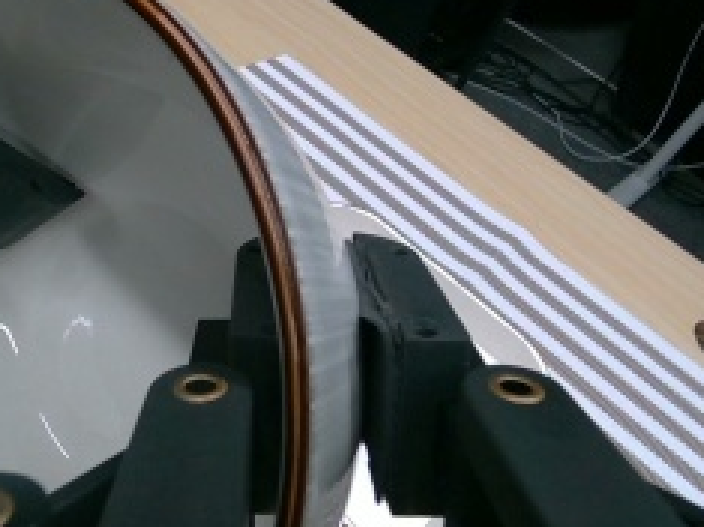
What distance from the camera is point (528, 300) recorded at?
403 mm

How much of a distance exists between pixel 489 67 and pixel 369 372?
2237mm

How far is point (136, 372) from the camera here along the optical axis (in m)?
0.16

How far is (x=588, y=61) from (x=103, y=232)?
2.28 m

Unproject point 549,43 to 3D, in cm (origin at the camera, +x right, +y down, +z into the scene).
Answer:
(63.6, -72.0, 219.6)

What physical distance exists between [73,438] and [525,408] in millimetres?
127

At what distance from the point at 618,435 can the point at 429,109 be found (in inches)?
11.13

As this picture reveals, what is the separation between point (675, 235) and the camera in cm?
192.1

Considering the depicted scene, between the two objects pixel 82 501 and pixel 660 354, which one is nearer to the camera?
pixel 82 501

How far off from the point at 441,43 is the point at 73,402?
182.6 centimetres

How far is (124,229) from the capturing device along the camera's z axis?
0.16 meters

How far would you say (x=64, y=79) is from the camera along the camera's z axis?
0.395 feet

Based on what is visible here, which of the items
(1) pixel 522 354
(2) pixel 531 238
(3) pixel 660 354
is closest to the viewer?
(1) pixel 522 354

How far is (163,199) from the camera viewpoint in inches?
5.91

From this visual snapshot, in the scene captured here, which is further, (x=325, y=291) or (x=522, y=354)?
(x=522, y=354)

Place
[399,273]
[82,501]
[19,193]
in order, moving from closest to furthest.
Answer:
1. [82,501]
2. [399,273]
3. [19,193]

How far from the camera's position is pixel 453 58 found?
190.9 cm

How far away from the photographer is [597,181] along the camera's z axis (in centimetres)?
192.0

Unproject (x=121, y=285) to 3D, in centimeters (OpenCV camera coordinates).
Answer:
(-5.9, 0.6, 16.1)

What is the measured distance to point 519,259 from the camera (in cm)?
43.0

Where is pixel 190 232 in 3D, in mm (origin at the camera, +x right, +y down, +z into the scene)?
(-38, -7, 150)

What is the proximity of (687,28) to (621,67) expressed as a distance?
226mm

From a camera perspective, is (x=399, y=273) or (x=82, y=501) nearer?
(x=82, y=501)
